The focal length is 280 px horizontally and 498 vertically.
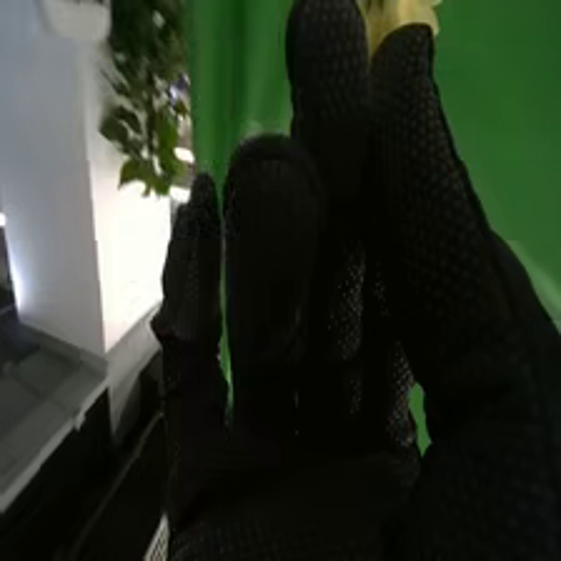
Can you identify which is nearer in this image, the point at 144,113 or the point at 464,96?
the point at 464,96

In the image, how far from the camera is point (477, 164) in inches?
39.02

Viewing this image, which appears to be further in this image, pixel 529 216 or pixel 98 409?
pixel 98 409

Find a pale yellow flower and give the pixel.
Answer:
(396,16)

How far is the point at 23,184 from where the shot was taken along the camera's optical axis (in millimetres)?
2411

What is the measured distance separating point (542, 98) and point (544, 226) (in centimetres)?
24.6

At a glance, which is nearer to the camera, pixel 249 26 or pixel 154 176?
pixel 249 26

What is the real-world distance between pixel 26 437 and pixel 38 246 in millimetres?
928

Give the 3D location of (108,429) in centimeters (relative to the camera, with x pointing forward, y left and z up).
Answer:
(284.9, 176.9, -86.3)

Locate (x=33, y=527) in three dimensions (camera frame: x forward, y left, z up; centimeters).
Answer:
(231.1, 204.9, -115.0)

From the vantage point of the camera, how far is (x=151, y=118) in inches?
94.96

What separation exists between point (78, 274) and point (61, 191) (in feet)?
1.385

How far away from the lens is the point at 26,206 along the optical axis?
245.5 centimetres

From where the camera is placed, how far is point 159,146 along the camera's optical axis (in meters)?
2.545

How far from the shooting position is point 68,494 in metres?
2.551

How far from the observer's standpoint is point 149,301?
10.103 feet

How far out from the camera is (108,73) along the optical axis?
2.226 metres

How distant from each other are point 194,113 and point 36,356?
8.976 ft
